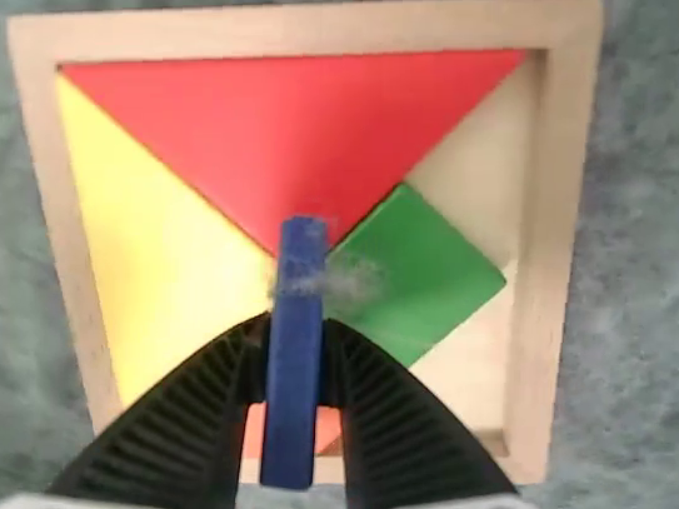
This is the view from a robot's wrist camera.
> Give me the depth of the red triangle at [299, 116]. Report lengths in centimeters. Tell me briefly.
Approximately 12.3 cm.
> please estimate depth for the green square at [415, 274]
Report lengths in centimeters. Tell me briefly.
13.5 cm.
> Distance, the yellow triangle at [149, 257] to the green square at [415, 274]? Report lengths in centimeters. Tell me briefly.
6.5 cm
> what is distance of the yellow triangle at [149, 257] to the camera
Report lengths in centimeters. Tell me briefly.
13.9 cm from the camera.
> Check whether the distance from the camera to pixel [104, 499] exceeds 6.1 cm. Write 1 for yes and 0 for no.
1
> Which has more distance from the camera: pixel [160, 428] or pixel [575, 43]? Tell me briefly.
It's pixel [575, 43].
